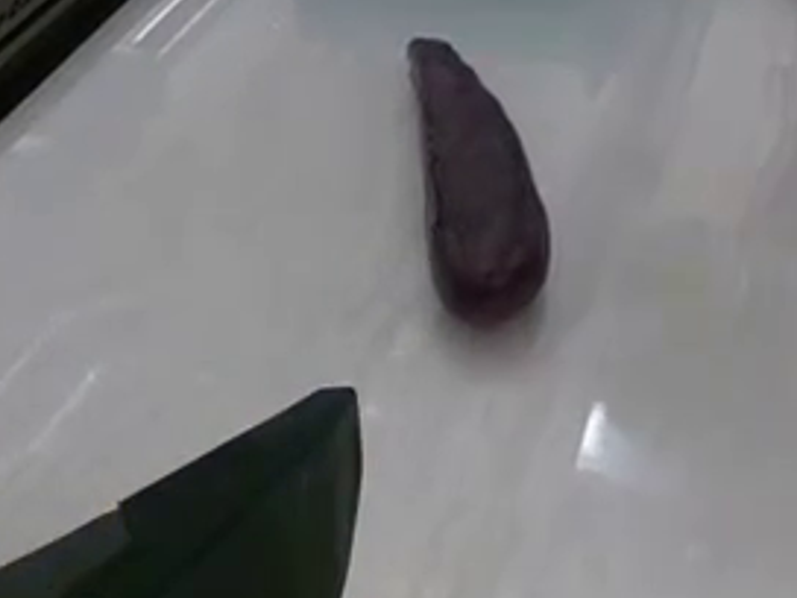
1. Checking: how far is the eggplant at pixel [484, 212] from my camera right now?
31.2 cm
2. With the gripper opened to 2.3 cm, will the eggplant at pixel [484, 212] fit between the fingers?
no
